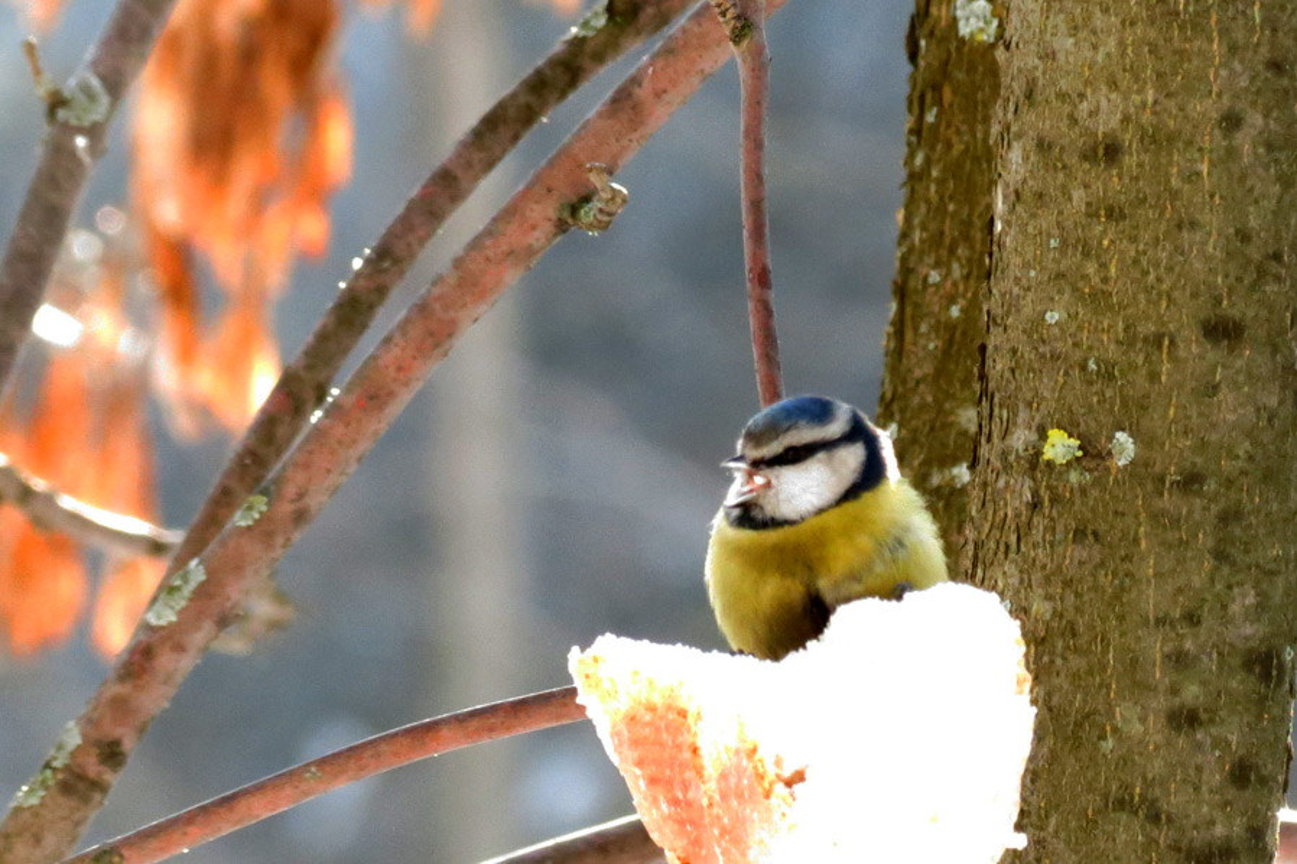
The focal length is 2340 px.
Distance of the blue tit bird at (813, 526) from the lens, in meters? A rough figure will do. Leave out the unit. 0.48
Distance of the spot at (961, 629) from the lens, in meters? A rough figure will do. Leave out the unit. 0.29
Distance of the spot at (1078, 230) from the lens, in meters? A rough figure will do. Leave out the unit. 0.36
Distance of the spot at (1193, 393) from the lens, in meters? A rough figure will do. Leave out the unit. 0.36
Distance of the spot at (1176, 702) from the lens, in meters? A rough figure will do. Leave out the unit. 0.36
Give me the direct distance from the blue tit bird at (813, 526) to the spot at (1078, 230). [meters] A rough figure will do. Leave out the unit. 0.13
